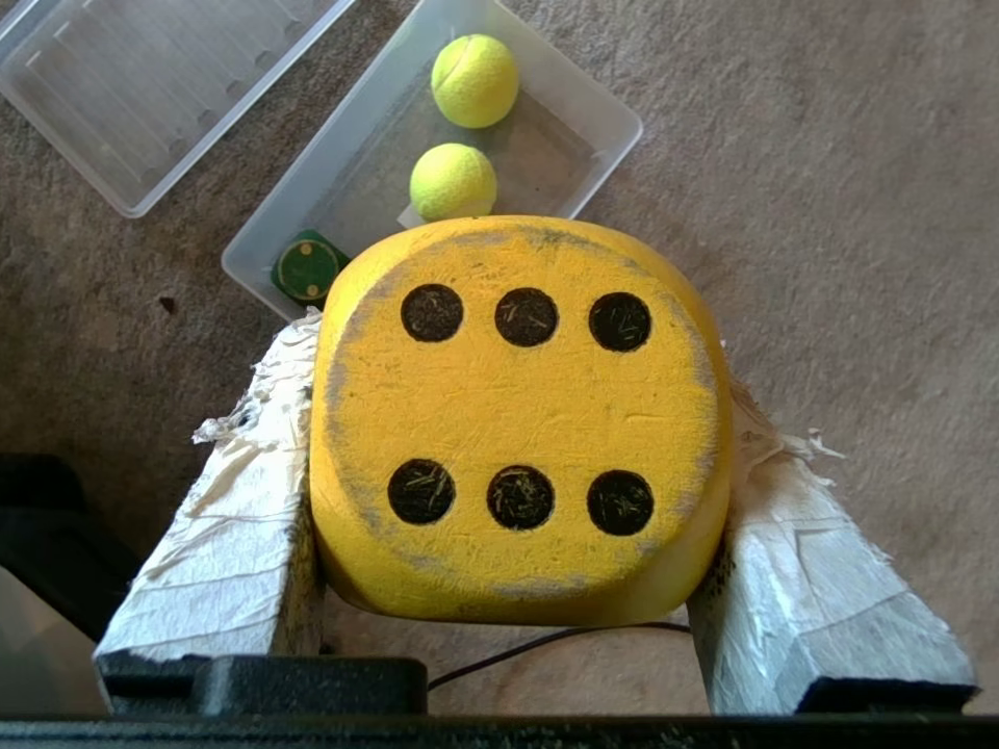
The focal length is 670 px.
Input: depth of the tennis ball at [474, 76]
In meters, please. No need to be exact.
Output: 0.48 meters
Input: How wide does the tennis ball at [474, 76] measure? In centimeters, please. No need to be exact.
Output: 6 centimeters
